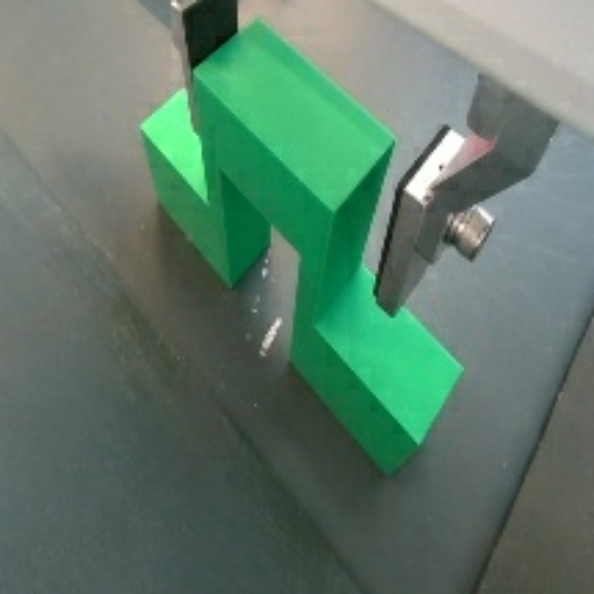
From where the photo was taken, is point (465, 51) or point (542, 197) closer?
point (465, 51)

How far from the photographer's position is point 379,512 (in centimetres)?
19.0

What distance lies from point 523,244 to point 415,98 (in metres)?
0.096

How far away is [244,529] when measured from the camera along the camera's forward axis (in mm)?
152

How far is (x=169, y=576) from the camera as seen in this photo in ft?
0.411

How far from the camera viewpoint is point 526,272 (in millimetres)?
238

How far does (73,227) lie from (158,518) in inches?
5.34

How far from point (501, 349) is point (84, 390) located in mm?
192

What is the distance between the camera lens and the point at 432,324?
0.224 metres

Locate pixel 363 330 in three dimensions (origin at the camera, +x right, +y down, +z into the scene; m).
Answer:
(0.026, 0.010, 0.170)

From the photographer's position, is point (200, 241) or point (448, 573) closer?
point (448, 573)

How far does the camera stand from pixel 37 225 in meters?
0.199

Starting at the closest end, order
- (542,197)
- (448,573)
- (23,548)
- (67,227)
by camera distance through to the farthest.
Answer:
(23,548)
(448,573)
(67,227)
(542,197)

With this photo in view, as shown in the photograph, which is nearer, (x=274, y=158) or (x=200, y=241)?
(x=274, y=158)

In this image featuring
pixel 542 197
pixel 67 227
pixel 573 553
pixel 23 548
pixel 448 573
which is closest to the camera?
pixel 23 548

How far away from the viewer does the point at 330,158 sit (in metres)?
0.129

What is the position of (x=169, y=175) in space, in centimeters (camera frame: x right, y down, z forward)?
(-6.2, -4.4, 20.5)

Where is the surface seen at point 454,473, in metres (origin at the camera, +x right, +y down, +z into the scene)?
(0.070, 0.059, 0.198)

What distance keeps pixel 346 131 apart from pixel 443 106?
0.175 meters

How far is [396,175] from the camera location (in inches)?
10.08

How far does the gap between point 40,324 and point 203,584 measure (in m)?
0.096

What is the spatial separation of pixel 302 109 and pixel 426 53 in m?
0.197

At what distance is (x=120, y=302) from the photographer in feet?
0.653
